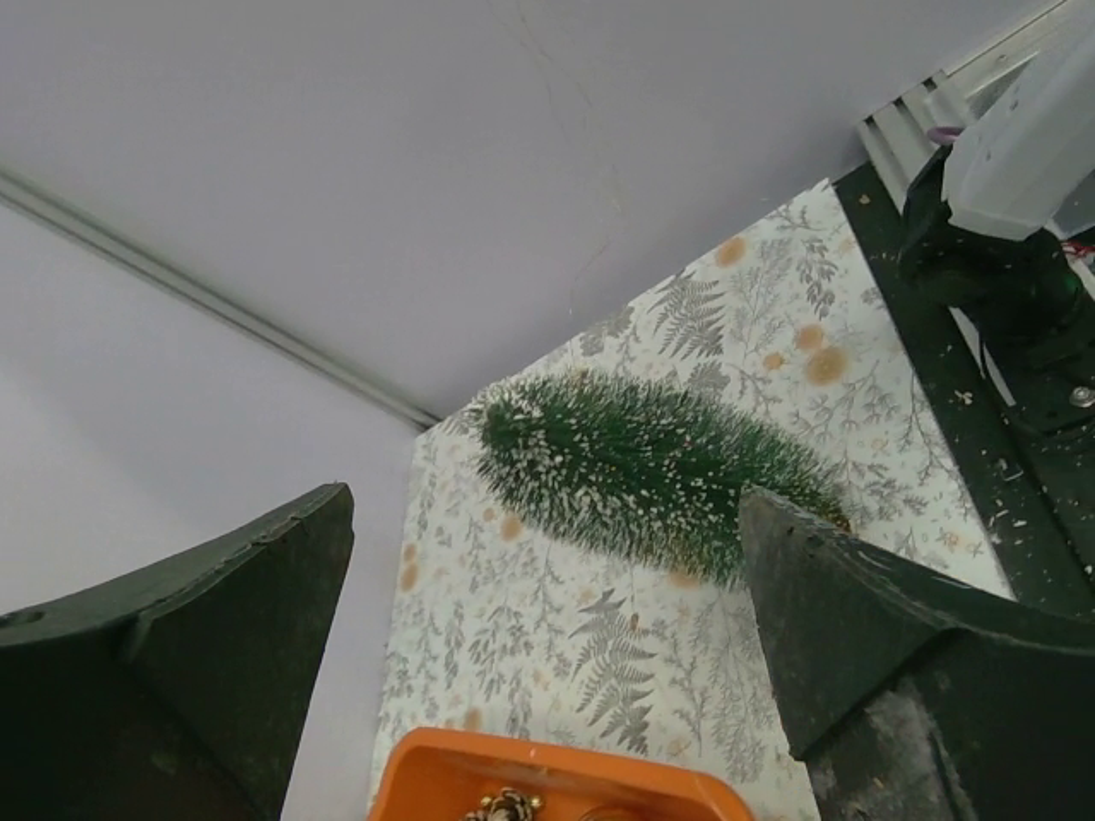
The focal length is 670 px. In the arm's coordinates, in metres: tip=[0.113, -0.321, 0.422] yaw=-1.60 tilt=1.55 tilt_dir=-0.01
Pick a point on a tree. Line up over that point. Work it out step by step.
Tree: at (628, 469)
Going straight down, the gripper lands at: (1035, 780)
Offset right in the image ≈ -0.061 m
Offset up in the image ≈ 0.097 m
Image right, in the arm's axes = (cos(yaw), sin(yaw)) = (cos(-1.60), sin(-1.60)) = (-0.029, -1.000)
Image up, in the arm's axes = (-sin(yaw), cos(yaw)) = (1.000, -0.029)
Move = offset right × image right + offset up × image up = -0.061 × (-0.029, -1.000) + 0.097 × (1.000, -0.029) = (0.099, 0.058) m
Target = tip + move = (0.113, -0.321) + (0.099, 0.058) = (0.212, -0.263) m
Length of the move = √(0.099² + 0.058²) = 0.115 m
Lined up to begin with (within 0.02 m)? 0.115 ≥ 0.02, so no
